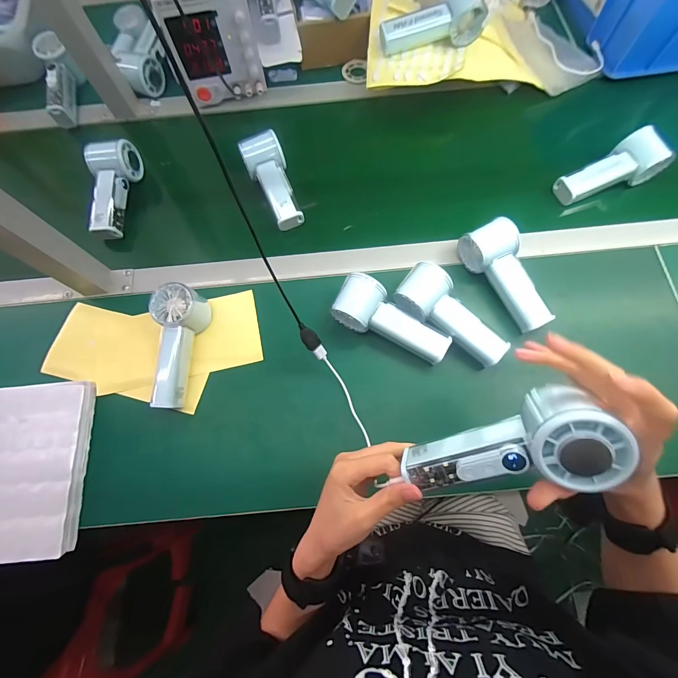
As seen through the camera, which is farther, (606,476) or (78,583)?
(78,583)

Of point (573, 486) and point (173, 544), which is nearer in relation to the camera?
point (573, 486)

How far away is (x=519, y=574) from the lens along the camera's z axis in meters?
0.437

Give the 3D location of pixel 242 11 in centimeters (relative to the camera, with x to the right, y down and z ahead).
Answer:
(-13.8, -46.6, 47.1)

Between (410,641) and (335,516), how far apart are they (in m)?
0.117

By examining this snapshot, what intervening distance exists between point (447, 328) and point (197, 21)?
1.847ft

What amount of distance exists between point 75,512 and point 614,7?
42.93 inches

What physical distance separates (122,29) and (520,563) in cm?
111.0

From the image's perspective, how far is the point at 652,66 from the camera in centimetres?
56.7

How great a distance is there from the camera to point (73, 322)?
45.0cm

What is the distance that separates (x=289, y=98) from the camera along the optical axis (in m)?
0.594

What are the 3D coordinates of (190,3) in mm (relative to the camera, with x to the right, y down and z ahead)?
(-205, -462, 456)

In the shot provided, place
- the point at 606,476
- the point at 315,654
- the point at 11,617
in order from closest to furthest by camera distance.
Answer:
1. the point at 606,476
2. the point at 315,654
3. the point at 11,617

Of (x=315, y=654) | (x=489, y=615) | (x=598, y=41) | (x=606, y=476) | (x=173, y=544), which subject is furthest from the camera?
(x=173, y=544)

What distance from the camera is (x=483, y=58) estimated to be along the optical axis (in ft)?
1.769

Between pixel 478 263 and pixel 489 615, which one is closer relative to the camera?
pixel 489 615

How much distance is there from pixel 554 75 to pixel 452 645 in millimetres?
809

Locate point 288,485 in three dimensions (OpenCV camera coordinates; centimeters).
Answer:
(-5.9, 16.9, 38.2)

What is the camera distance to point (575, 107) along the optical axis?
2.039 ft

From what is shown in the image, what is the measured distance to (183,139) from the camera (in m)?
0.706

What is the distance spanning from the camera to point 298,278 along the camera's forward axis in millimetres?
436

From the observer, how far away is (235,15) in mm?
473

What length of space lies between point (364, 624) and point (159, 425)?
310 mm
